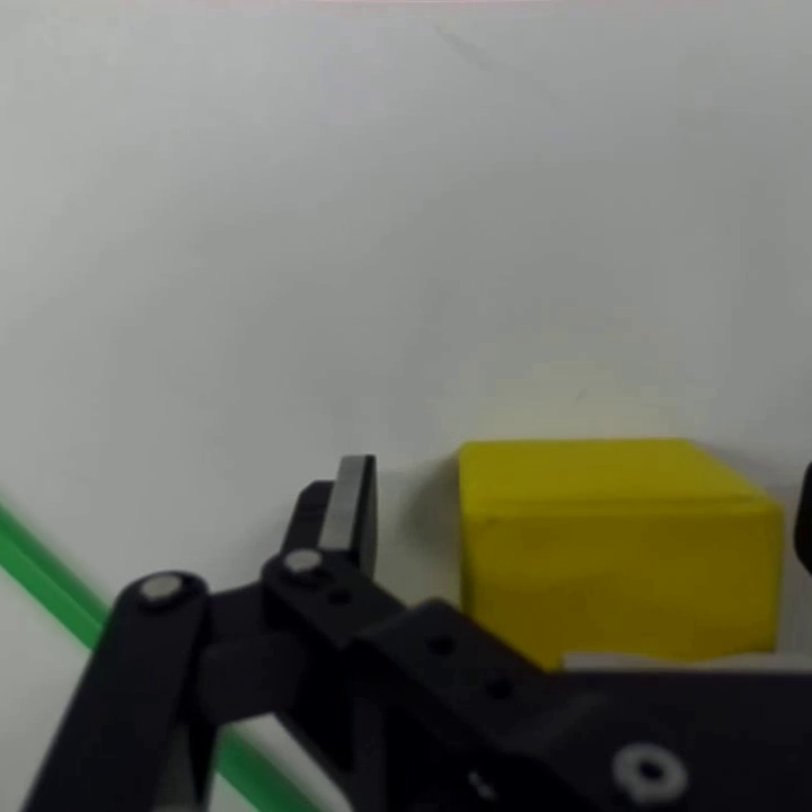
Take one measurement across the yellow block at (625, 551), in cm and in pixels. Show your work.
Physical size ≈ 5.4 cm
Edge pixels: (461, 554), (783, 550)
Apparent size = sqrt((783 - 461)^2 + (554 - 550)^2) = 322 px
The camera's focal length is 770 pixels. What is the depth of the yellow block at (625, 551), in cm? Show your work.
Depth = focal length * physical size / apparent size = 770 * 5.4 / 322 = 12.9 cm
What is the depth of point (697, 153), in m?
0.158
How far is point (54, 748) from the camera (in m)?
0.080
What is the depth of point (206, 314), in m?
0.165
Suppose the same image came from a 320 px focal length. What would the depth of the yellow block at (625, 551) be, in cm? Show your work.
Depth = focal length * physical size / apparent size = 320 * 5.4 / 322 = 5.4 cm
